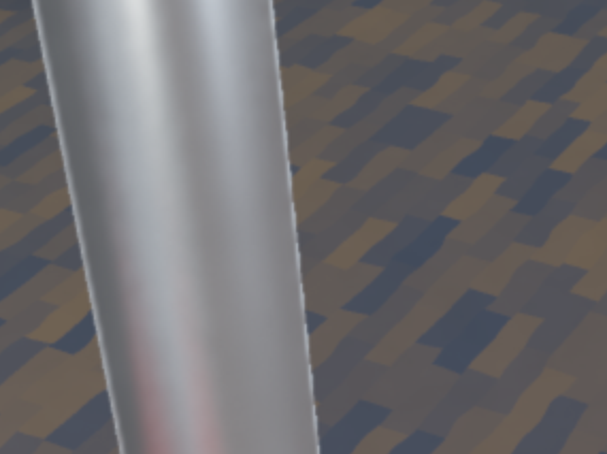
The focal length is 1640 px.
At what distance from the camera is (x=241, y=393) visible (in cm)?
35.4

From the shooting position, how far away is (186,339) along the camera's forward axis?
1.127 feet

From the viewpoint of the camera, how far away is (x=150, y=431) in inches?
14.24

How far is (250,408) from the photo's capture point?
0.357 metres

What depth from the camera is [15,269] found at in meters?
2.327

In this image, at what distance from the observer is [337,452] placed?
193.0 cm

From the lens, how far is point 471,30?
2.955 metres

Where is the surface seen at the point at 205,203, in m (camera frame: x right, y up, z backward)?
(-0.019, 0.005, -0.327)

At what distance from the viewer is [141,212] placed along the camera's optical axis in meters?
0.328

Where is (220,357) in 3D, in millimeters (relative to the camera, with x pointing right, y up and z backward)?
(-18, -27, -347)

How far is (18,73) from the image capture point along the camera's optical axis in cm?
289.3
